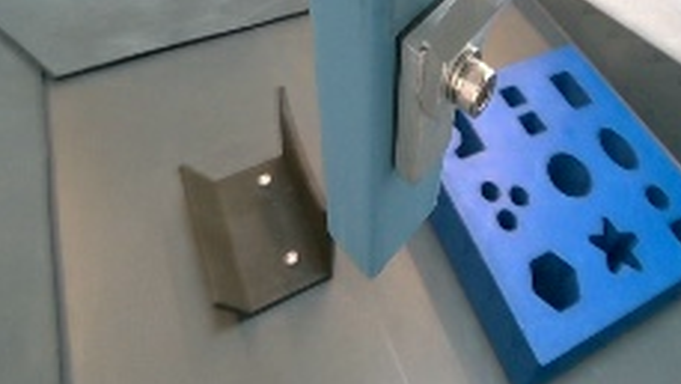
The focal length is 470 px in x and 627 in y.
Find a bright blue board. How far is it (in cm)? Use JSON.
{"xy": [560, 218], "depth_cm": 41.0}
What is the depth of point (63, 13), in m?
0.516
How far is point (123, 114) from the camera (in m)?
0.503
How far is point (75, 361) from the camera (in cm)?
37.0
